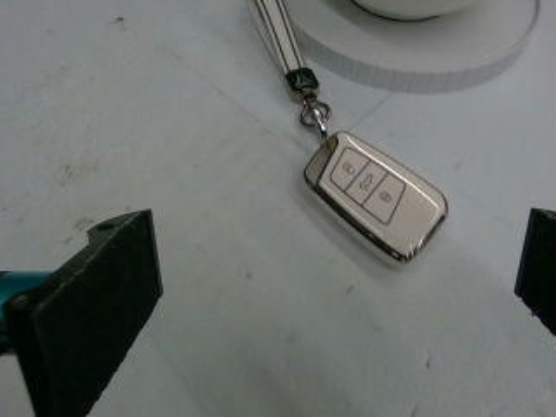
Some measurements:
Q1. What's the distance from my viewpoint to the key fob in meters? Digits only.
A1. 0.166

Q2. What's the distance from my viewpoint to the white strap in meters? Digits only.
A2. 0.215

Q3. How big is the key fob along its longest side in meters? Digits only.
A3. 0.064

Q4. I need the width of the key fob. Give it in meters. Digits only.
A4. 0.038

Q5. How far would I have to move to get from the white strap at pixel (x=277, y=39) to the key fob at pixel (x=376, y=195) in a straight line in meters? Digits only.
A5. 0.113

